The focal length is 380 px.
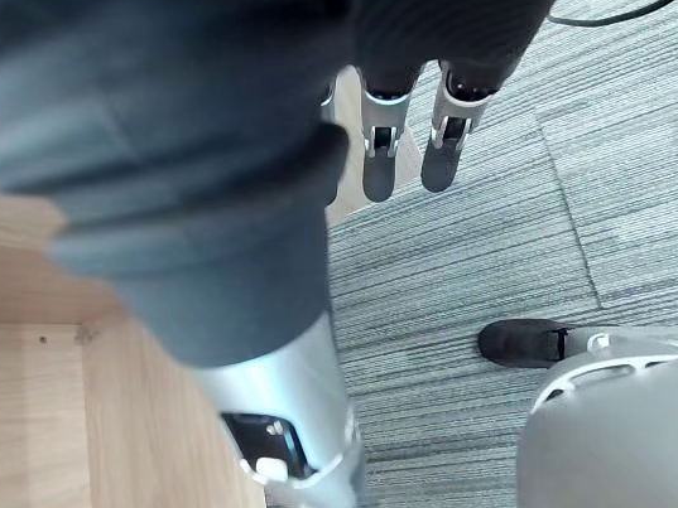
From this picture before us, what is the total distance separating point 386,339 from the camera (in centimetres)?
62.8

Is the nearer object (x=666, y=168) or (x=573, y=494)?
(x=573, y=494)

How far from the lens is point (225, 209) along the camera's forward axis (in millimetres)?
54

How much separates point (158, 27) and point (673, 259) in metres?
0.653

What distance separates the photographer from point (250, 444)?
0.243 feet

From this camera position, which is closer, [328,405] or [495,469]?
[328,405]

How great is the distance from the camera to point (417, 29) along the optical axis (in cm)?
6.5

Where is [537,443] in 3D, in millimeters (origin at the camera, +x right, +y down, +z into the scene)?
(90, 86, 171)

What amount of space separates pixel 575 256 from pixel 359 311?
331 millimetres

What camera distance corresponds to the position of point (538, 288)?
1.835ft

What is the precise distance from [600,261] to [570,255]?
37 mm

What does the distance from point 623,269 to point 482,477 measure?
350 mm

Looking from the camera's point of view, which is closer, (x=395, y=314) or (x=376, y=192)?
(x=376, y=192)

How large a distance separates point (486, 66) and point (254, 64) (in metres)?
0.057

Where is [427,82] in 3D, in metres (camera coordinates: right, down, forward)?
(0.150, -0.291, 0.678)

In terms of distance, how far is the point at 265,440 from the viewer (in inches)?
2.85

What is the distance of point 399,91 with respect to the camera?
0.125 metres

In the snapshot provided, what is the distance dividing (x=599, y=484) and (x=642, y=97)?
0.615 m

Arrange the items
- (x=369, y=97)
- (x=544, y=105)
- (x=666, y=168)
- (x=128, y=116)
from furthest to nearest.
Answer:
1. (x=544, y=105)
2. (x=666, y=168)
3. (x=369, y=97)
4. (x=128, y=116)

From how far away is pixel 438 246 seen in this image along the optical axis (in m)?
0.625

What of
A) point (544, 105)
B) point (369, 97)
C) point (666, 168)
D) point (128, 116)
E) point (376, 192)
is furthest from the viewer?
point (544, 105)

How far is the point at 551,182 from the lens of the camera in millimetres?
580

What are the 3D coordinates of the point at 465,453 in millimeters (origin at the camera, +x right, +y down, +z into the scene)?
(187, 295, 552)
